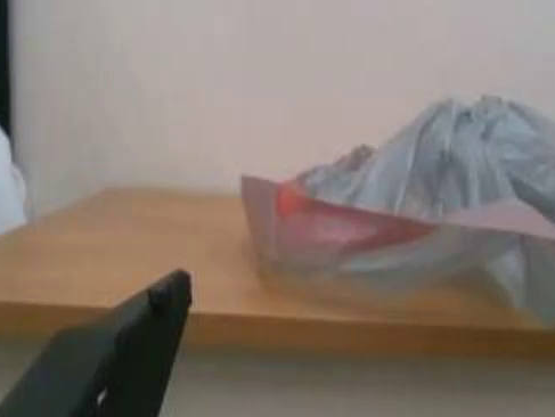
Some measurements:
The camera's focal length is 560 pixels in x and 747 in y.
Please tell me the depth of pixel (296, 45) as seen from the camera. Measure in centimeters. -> Depth: 59.5 cm.
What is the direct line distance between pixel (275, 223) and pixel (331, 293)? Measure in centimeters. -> Straight line: 3.9 cm.
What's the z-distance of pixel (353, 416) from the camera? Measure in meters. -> It's about 0.283 m away.
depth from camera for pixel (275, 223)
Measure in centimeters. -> 28.9 cm or so.
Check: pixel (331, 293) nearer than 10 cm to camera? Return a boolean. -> False
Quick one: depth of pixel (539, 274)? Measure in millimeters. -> That's 240 mm.
